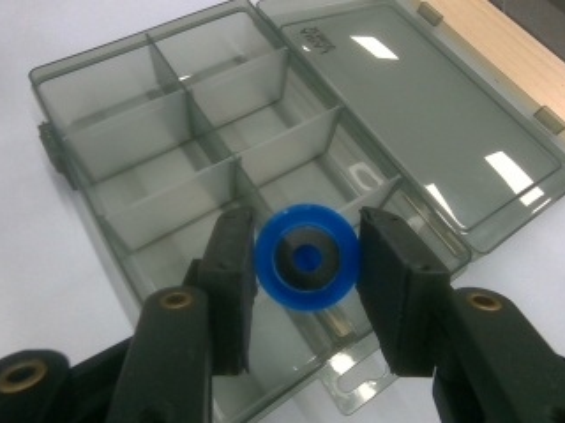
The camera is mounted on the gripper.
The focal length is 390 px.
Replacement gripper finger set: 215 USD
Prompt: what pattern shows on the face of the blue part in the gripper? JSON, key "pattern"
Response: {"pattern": "concentric rings"}

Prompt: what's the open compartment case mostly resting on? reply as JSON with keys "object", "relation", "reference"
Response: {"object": "compartment case", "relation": "on", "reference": "white surface"}

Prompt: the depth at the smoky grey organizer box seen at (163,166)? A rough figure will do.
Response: 219 mm

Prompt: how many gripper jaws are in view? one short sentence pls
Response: Two gripper jaws are in view.

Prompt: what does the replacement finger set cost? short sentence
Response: The replacement finger set costs 215 USD.

